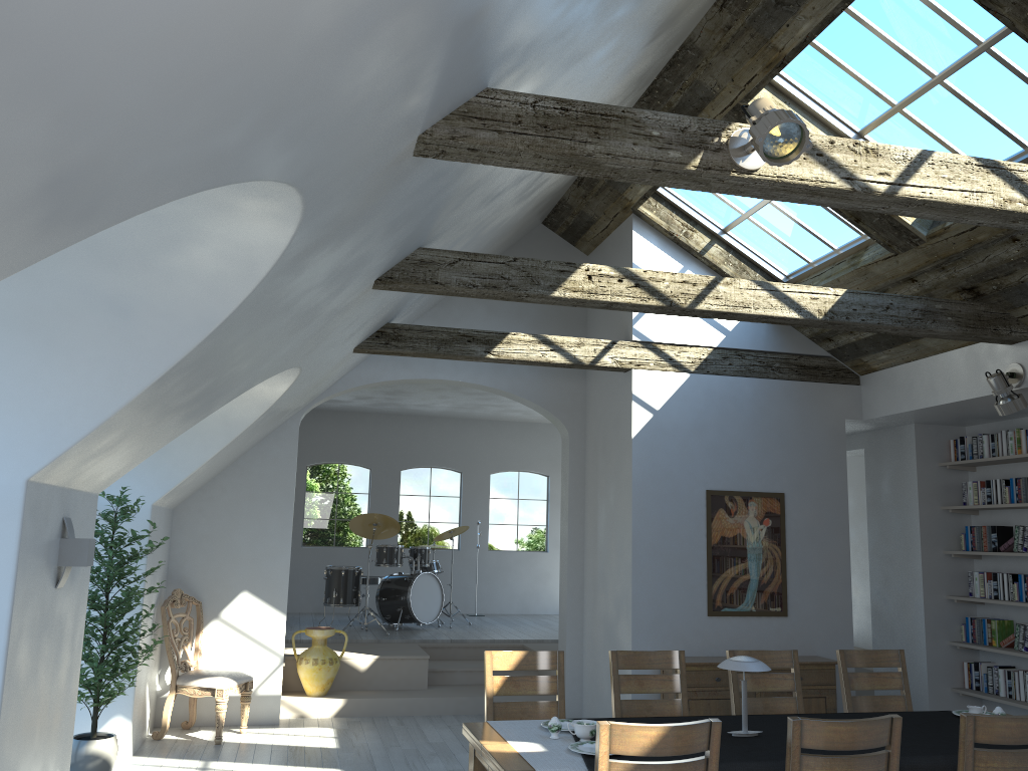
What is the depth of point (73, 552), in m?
4.13
